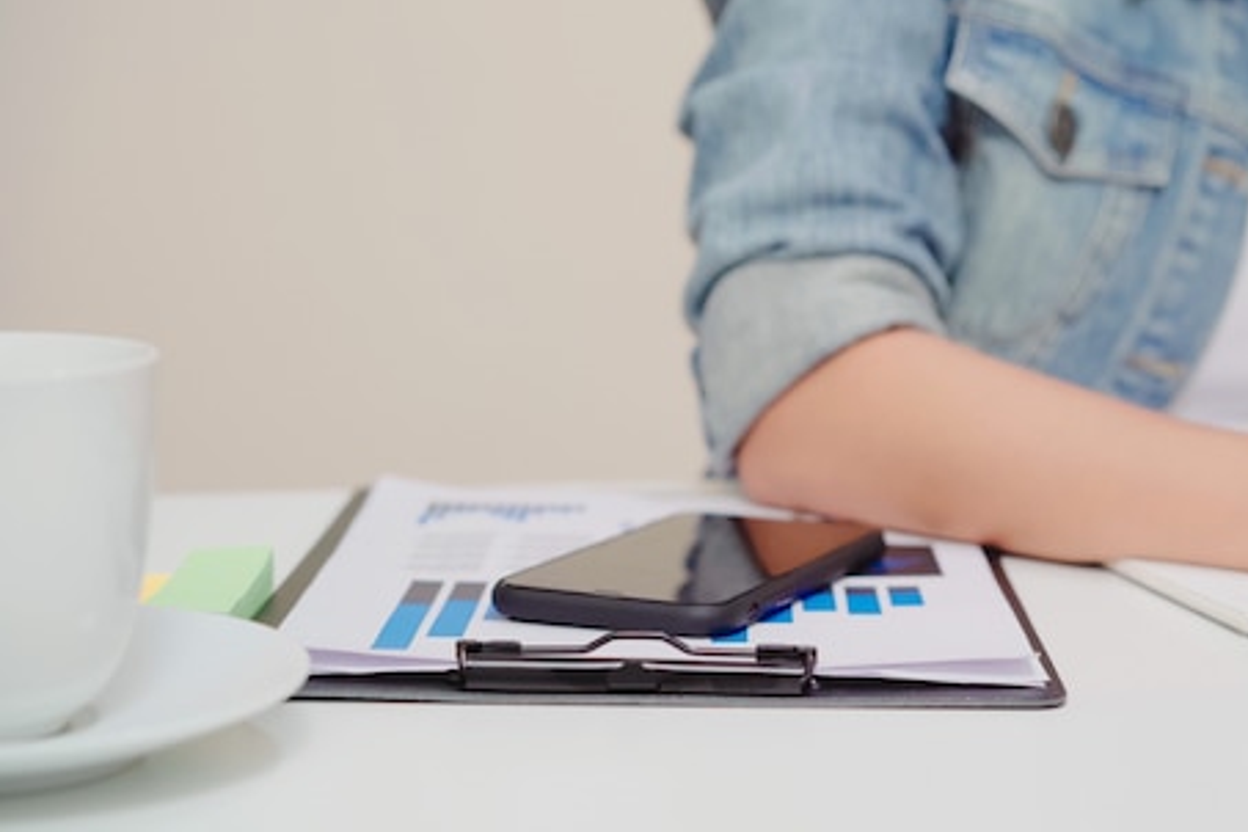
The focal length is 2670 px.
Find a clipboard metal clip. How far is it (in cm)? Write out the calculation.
Pixel: (632, 668)
Endpoints: (455, 665), (814, 670)
Apparent span = √((814 − 455)² + (670 − 665)²) = 359 px
True span ≈ 10.3 cm
Distance from the camera = focal length × true span / apparent span = 2670 × 10.3 / 359 = 76.6 cm
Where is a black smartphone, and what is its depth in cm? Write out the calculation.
Pixel: (687, 574)
Endpoints: (491, 601), (885, 546)
Apparent span = √((885 − 491)² + (601 − 546)²) = 398 px
True span ≈ 12.4 cm
Distance from the camera = focal length × true span / apparent span = 2670 × 12.4 / 398 = 83.2 cm
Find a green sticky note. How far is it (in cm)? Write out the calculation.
Pixel: (221, 582)
Endpoints: (150, 599), (274, 571)
Apparent span = √((274 − 150)² + (599 − 571)²) = 127 px
True span ≈ 4.0 cm
Distance from the camera = focal length × true span / apparent span = 2670 × 4.0 / 127 = 84.1 cm
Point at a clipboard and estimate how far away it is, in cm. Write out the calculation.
Pixel: (643, 670)
Endpoints: (263, 621), (1062, 692)
Apparent span = √((1062 − 263)² + (692 − 621)²) = 802 px
True span ≈ 23.1 cm
Distance from the camera = focal length × true span / apparent span = 2670 × 23.1 / 802 = 76.9 cm
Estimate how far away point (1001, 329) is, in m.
1.19
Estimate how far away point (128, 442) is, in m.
0.69
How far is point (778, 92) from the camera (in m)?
1.07
